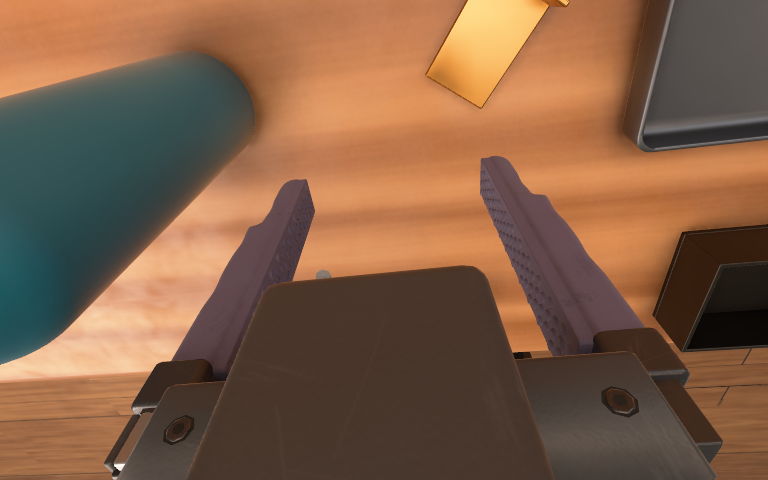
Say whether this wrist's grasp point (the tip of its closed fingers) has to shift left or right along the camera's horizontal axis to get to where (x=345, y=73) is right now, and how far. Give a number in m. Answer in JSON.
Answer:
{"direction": "left", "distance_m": 0.026}

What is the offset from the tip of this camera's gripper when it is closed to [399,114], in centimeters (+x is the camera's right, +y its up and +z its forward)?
(0.5, 5.0, 5.4)

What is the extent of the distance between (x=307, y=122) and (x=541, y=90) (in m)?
0.136

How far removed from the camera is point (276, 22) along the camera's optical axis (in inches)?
7.77

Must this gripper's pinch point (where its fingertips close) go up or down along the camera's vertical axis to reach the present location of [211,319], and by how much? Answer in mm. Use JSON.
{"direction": "down", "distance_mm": 44}

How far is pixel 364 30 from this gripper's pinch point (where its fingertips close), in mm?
93

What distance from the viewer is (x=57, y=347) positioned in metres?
0.348

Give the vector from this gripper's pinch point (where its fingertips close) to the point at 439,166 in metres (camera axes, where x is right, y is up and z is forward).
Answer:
(0.031, 0.022, 0.071)

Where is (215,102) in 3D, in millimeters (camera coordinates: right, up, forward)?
(-79, 65, 177)

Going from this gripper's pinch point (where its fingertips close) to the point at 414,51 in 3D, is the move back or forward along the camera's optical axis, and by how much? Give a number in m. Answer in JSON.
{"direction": "forward", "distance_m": 0.036}

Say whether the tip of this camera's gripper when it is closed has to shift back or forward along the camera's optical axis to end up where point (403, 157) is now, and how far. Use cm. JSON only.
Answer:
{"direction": "forward", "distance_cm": 6.9}

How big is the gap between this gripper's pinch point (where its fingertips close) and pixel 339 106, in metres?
0.082

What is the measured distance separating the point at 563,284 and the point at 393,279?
0.059m

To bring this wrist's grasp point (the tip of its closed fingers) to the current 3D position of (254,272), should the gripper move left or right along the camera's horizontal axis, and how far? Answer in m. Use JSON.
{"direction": "left", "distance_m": 0.043}

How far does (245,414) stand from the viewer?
0.036 meters

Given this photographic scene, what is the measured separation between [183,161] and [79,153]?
42 mm

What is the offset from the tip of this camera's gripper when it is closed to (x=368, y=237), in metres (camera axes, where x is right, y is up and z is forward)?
(-0.016, -0.022, 0.103)

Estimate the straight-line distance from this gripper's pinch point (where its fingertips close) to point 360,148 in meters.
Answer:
0.077

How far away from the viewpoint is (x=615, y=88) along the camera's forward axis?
20.9 cm

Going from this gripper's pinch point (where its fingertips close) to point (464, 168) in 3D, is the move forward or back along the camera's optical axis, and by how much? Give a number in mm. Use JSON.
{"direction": "forward", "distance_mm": 72}
